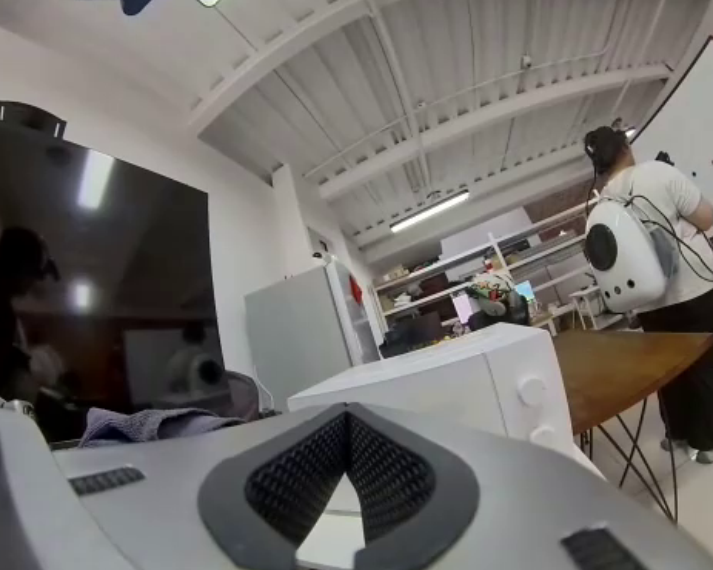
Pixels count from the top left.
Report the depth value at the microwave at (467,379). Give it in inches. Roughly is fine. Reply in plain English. Along the camera's viewing axis, the microwave at (467,379) is 12 inches out.
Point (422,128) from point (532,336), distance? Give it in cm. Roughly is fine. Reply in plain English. distance from point (422,128) to point (532,336) is roughly 262 centimeters
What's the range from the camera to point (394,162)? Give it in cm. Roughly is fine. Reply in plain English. The z-distance from the camera to point (394,162) is 231 centimeters.
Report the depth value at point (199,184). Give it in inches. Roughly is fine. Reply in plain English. From the lens, point (199,184) is about 48 inches away.
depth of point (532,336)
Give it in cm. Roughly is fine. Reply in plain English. Point (532,336) sits 27 centimeters from the camera.
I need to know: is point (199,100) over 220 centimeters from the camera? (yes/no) No
